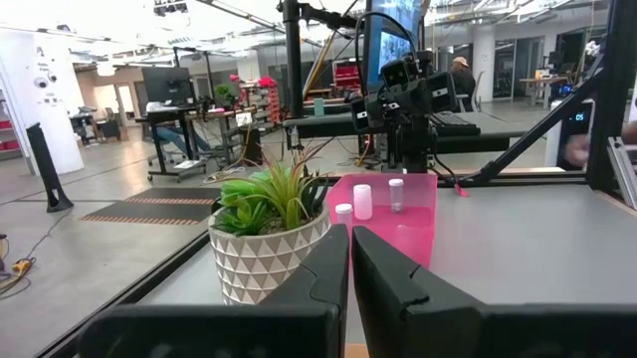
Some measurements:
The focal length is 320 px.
In this picture, how far from the camera is the point at <463, 192> in metres? Leave out the unit.
Answer:
0.52
Which sits closer to the camera, the point at <203, 192> or the point at <602, 260>, in this frame?
Answer:
point at <602, 260>
Which has the lower depth value, the point at <549, 17> or the point at <24, 242>?
Answer:
point at <24, 242>
Estimate the distance from the camera to the point at <27, 258>. [metres] Leave out the unit.
Answer:
2.27
In this picture, how far from the camera is the point at <394, 111> in metres? Leave out the unit.
Answer:
0.50
